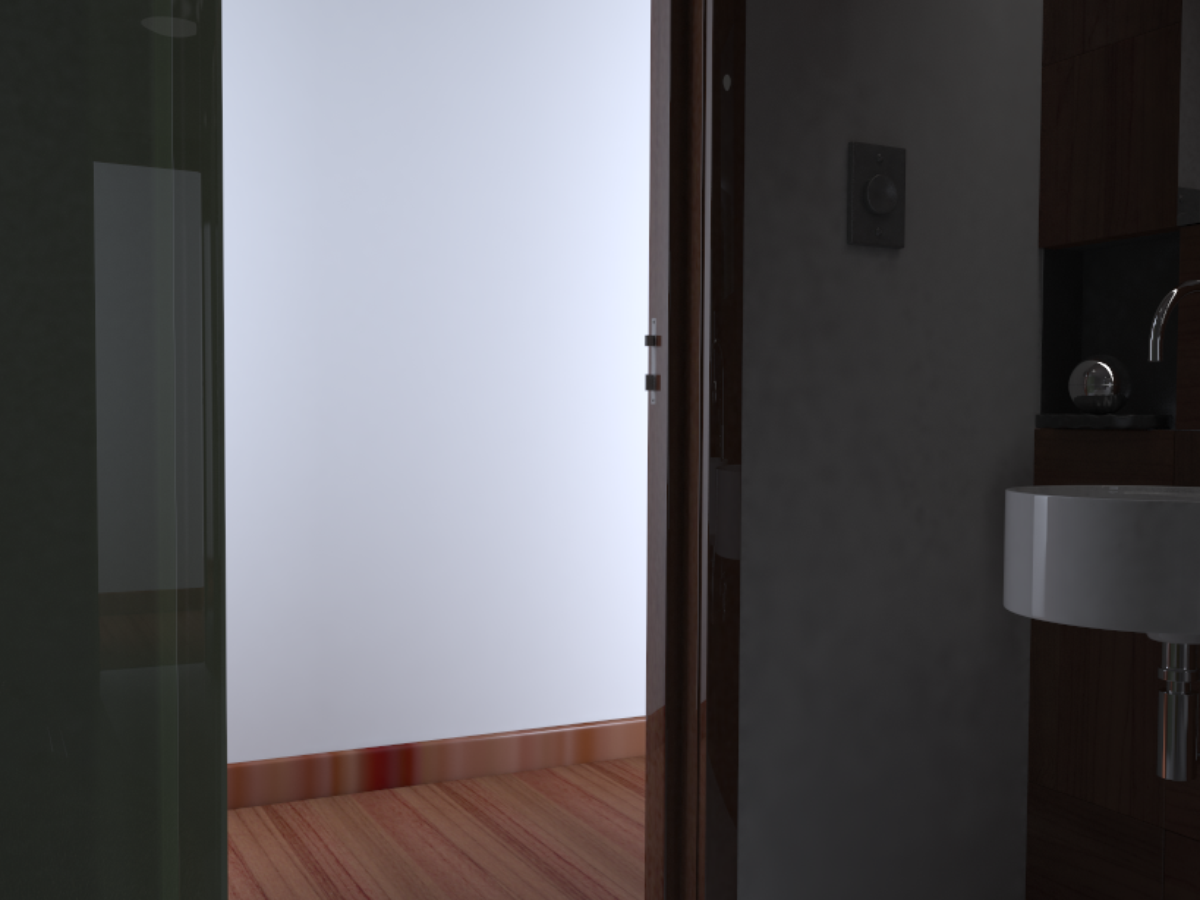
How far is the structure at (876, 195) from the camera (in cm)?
211.6
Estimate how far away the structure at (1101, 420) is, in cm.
217.8
